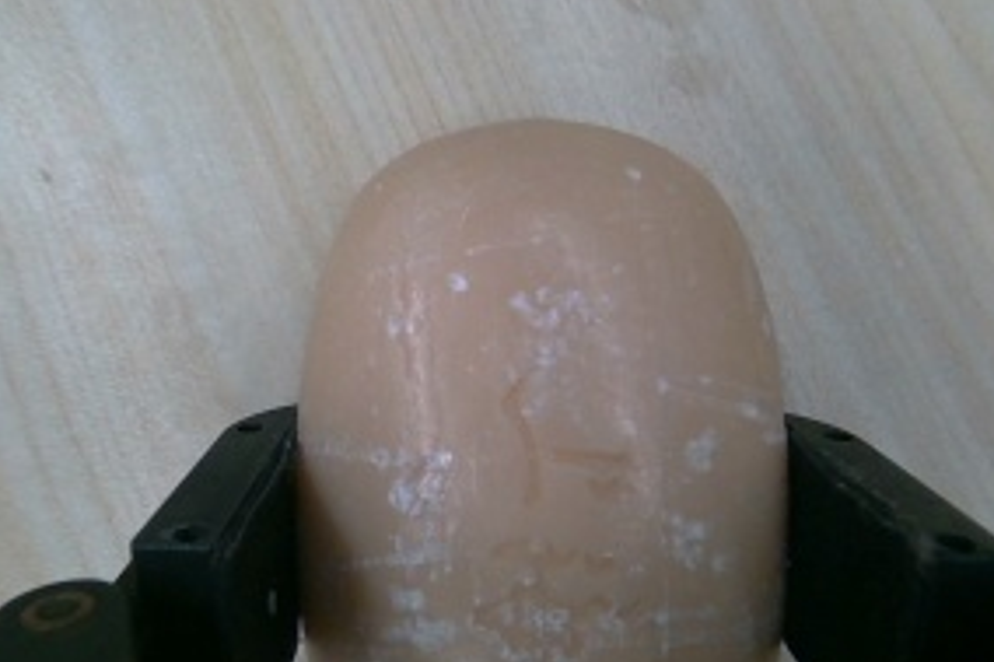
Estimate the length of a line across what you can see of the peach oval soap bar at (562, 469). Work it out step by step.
Actual size ≈ 4.9 cm
Edges: (303, 473), (782, 467)
Size in pixels = √((782 - 303)² + (473 - 467)²) = 479 px
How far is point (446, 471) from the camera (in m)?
0.070
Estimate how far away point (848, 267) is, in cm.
11.1
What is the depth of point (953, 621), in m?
0.064
